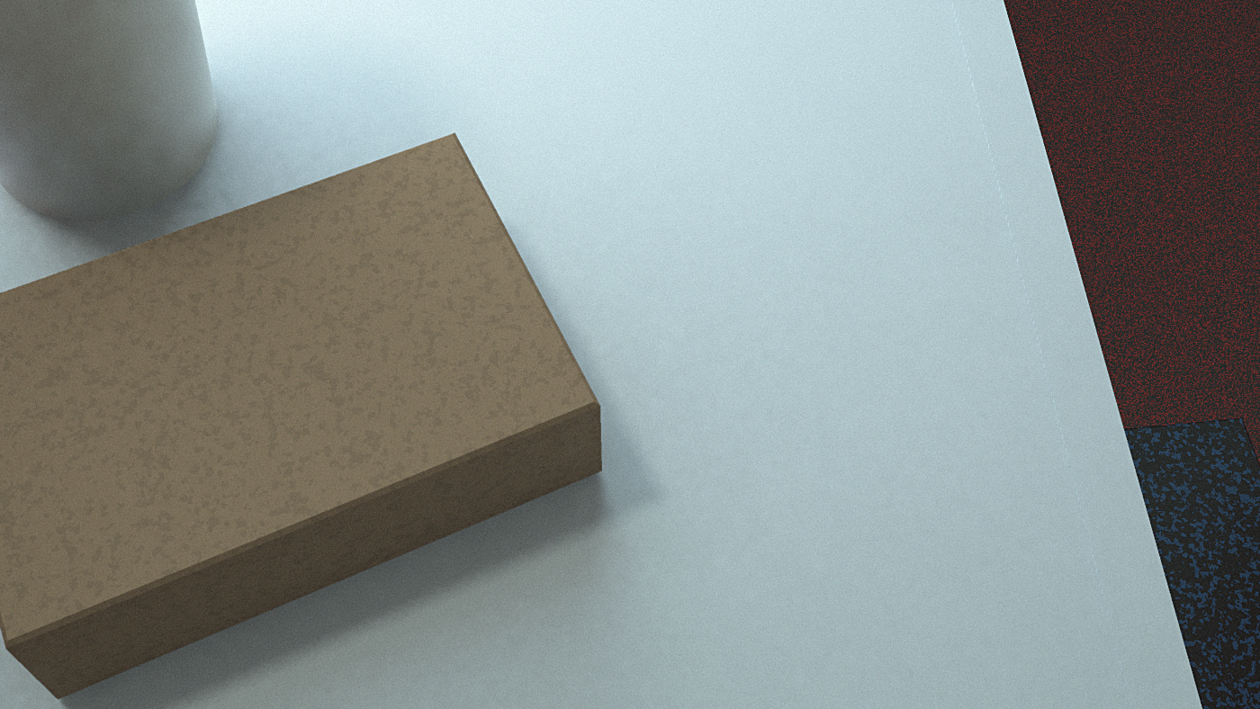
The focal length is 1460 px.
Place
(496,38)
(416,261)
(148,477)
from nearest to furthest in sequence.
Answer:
(148,477)
(416,261)
(496,38)

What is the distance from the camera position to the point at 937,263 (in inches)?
11.50

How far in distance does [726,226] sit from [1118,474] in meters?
0.090

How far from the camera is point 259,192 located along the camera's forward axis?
301mm

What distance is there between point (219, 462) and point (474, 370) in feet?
0.146

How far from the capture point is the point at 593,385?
0.908 ft

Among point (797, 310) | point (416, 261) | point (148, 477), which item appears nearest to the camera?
point (148, 477)

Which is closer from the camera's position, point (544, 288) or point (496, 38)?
point (544, 288)

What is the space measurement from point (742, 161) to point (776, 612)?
0.328ft

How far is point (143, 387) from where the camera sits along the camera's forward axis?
0.246m

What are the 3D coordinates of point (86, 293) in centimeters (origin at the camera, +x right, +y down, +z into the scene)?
(-9.5, -1.1, 25.6)

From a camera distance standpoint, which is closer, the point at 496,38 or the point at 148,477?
the point at 148,477

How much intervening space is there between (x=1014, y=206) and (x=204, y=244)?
160mm

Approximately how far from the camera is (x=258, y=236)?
0.263 m

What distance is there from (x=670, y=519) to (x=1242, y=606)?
0.792 meters

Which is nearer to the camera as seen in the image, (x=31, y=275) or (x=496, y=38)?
(x=31, y=275)

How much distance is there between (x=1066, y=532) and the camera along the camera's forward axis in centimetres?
26.2

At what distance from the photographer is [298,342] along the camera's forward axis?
0.251m

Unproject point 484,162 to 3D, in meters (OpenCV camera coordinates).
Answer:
(-0.030, -0.040, 0.305)

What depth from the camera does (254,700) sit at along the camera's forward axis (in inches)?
9.63

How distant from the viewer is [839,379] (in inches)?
10.94

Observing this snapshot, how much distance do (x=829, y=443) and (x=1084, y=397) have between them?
0.163ft

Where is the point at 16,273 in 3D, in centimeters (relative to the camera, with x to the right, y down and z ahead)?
(-12.2, -1.6, 29.0)
